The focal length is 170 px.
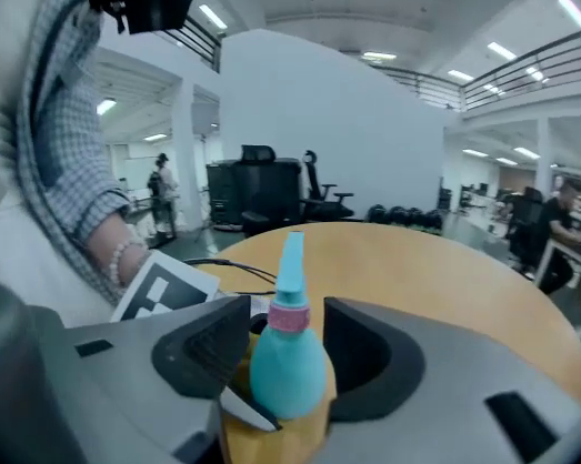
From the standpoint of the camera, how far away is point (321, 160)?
7.048 feet

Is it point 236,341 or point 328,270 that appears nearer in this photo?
point 236,341

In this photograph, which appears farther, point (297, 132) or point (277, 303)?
point (297, 132)

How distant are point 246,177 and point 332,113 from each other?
1.589 m

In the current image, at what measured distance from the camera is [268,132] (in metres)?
2.033

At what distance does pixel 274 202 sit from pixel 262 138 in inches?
43.61

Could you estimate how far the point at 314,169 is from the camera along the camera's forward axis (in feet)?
5.788

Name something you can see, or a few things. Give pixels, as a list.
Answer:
- collar (289,316)

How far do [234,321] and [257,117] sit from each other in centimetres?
251.7

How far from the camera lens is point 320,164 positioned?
7.115 ft

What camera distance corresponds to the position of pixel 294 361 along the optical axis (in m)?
0.100

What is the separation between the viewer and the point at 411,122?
1.948 metres

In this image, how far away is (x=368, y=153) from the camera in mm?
2113

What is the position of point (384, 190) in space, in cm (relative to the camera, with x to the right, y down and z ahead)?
(141.4, -60.1, 228.6)

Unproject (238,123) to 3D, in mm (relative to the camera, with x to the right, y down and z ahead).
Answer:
(-723, -1512, 2002)

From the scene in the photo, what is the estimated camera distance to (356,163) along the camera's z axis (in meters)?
2.161

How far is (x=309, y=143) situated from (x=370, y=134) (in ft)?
2.936

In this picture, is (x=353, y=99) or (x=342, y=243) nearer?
(x=342, y=243)
